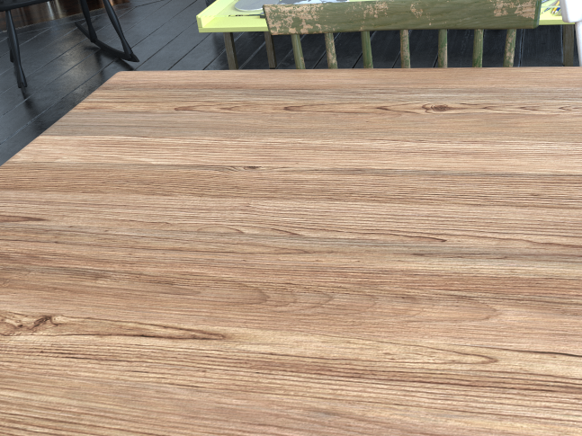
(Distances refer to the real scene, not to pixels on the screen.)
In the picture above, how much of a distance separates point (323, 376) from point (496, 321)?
0.17 metres

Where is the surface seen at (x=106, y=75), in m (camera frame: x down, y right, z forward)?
(-0.66, -0.84, 3.66)

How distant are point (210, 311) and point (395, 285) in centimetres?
19

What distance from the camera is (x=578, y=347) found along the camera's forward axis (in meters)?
0.68

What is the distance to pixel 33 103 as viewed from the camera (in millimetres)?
3444

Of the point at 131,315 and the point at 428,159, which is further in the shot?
the point at 428,159

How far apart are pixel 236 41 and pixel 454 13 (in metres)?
2.69

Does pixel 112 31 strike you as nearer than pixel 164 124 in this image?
No

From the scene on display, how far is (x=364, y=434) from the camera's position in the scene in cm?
64

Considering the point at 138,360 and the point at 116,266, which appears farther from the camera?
the point at 116,266

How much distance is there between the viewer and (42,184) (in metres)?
1.10

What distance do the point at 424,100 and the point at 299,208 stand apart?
1.09 feet

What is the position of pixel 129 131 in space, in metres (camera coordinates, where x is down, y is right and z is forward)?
(-0.13, -0.25, 1.22)

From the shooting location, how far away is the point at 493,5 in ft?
4.06

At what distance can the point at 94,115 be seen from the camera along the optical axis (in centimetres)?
129

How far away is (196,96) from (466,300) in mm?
691

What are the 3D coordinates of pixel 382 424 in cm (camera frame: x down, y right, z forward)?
(16, 7, 64)

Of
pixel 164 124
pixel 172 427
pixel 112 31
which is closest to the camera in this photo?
pixel 172 427

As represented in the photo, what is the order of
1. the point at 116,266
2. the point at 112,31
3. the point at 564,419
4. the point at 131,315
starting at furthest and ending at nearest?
the point at 112,31 → the point at 116,266 → the point at 131,315 → the point at 564,419

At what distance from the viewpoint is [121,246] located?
934mm

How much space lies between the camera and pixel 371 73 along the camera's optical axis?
4.23 ft

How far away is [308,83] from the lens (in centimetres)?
129

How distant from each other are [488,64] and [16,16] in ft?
9.82
